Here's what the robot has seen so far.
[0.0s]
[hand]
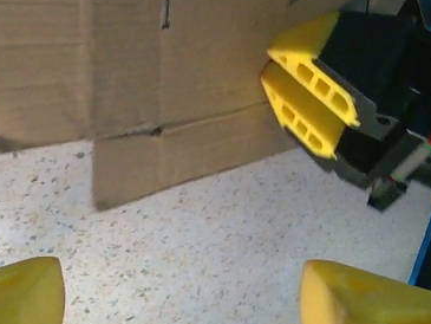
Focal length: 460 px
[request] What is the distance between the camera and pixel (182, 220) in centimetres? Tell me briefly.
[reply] 27.2 cm or so.
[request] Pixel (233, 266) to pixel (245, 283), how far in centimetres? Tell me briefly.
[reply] About 2.6 cm.
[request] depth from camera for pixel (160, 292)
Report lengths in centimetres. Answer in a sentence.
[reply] I'd estimate 28.0 cm.
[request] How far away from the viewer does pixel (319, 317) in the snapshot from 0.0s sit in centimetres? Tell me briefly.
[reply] Depth: 8.8 cm.
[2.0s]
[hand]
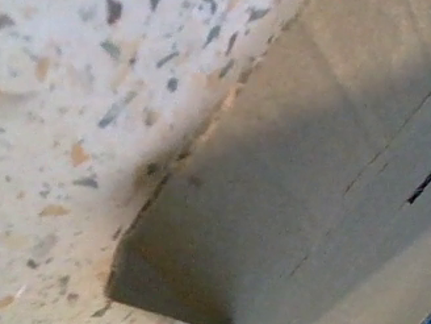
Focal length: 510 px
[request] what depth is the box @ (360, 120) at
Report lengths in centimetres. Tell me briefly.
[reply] Looks like 10.4 cm.
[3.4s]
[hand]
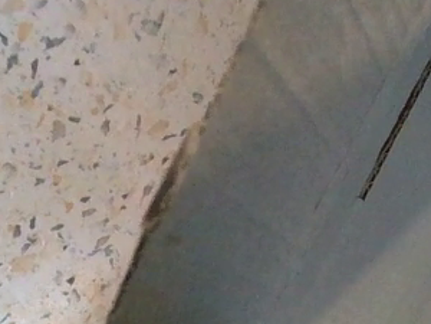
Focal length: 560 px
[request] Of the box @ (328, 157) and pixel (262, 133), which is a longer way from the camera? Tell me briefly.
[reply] The box @ (328, 157), I'd say.
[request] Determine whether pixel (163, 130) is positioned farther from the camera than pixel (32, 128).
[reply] Yes
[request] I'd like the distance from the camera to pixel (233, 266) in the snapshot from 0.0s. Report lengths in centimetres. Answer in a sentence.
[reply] That's 32.6 cm.
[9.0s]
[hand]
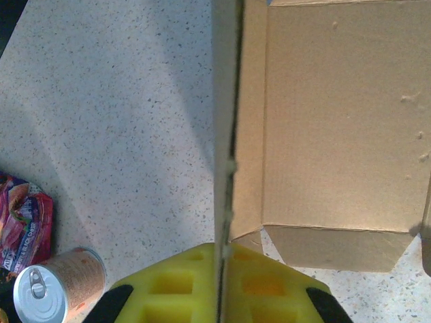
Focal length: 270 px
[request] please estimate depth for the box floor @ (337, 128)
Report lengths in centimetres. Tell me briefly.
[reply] Somewhere near 23.0 cm.
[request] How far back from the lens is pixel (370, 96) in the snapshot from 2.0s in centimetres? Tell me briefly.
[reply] Depth: 10.0 cm.
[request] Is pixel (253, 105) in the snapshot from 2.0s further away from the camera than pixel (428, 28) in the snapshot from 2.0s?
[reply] No
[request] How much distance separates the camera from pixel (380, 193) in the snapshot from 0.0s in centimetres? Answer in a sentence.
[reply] It's roughly 27.1 cm from the lens.
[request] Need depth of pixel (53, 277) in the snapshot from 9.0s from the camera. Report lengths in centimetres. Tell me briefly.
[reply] Approximately 27.9 cm.
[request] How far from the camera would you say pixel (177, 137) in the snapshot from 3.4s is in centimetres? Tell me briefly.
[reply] Estimated at 11.7 cm.
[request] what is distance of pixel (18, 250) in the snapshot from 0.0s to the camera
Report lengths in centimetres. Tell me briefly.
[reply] Around 19.9 cm.
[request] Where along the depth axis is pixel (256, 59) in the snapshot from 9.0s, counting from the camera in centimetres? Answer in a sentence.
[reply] Its depth is about 23.8 cm.
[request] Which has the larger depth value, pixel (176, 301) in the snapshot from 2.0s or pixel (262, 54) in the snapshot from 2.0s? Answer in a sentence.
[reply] The more distant is pixel (176, 301) in the snapshot from 2.0s.
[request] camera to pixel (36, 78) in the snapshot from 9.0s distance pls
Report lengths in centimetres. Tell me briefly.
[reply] Estimated at 36.9 cm.
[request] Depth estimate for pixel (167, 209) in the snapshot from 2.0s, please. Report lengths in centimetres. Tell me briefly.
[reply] Depth: 7.4 cm.
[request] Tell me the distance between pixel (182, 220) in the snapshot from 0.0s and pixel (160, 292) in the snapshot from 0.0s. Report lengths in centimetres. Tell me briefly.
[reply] Around 4.6 cm.
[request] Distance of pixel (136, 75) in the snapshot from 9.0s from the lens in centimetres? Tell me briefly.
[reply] Roughly 32.0 cm.
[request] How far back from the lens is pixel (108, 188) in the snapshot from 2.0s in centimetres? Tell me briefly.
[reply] About 6.2 cm from the camera.
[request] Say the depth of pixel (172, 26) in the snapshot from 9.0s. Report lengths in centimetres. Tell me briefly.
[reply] Close to 30.6 cm.
